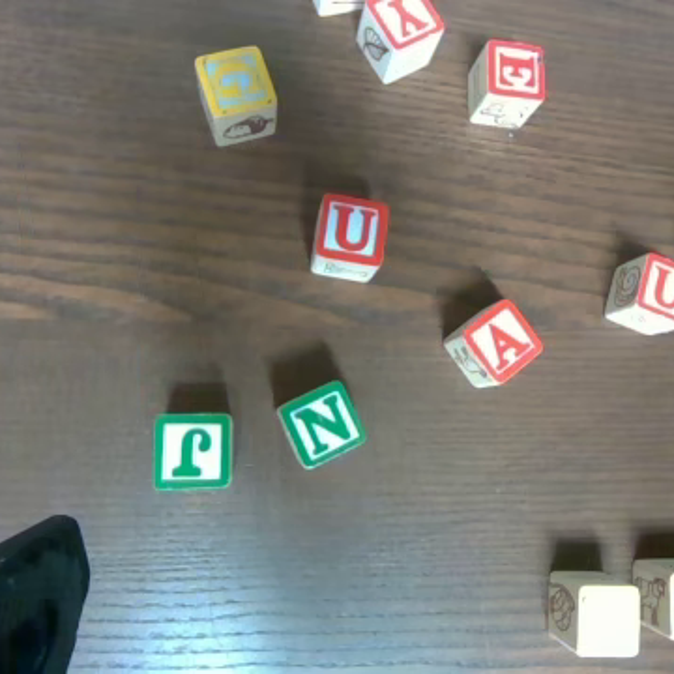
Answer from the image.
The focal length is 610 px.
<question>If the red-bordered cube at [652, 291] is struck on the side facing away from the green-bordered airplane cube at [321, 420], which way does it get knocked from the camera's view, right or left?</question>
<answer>left</answer>
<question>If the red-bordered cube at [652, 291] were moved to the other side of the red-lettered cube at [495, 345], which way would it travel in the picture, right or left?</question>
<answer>left</answer>
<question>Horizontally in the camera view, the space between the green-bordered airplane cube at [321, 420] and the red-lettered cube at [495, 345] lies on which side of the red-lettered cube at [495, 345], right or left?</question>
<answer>left</answer>
